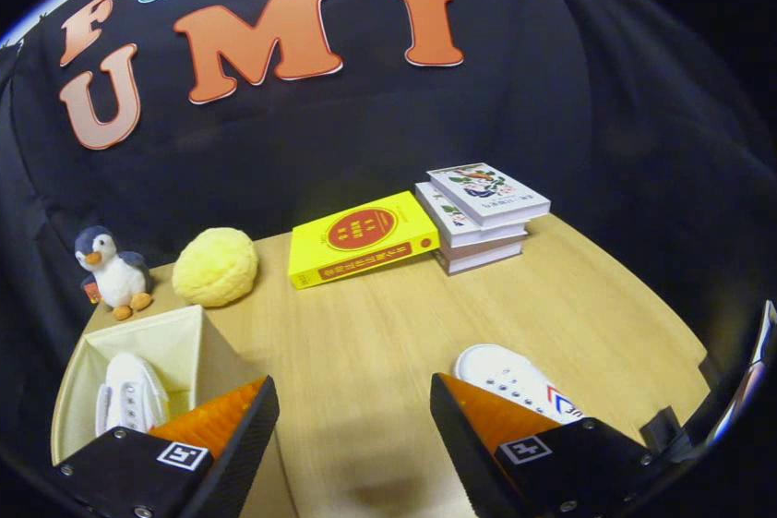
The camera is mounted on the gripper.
- A scanner reads this picture one horizontal line at a time, beginning with the top line. Which of the plush penguin or the white shoe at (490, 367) does it reach first?
- The plush penguin.
- Looking at a see-through print of this image from behind, is the plush penguin to the left or right of the white shoe?
- Right.
- Which side of the white shoe, left or right from the camera's view, can a gripper come in from sideways with no risk of bumping the plush penguin?
- Right.
- Suppose a cable pulls the white shoe and the yellow book toward the lens at the same speed. Does the white shoe arrive first?
- Yes.
